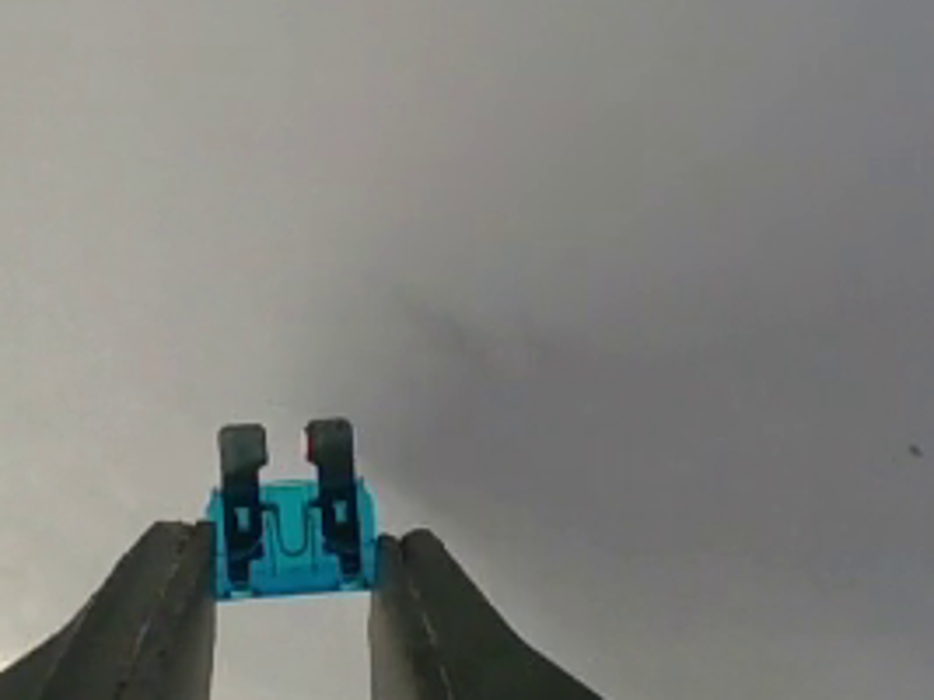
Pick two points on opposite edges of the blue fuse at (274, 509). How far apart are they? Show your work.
True size ≈ 1.6 cm
Opposite edges: (208, 514), (372, 503)
Apparent size = √((372 - 208)² + (514 - 503)²) = 164 px
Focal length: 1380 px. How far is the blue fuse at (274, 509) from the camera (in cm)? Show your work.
Depth = focal length · true size / apparent size = 1380 · 1.6 / 164 = 13.5 cm
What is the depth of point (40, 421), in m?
0.18
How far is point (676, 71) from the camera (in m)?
0.16
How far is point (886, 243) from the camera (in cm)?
16.3
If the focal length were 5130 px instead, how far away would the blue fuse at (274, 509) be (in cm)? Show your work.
Depth = focal length · true size / apparent size = 5130 · 1.6 / 164 = 50.0 cm
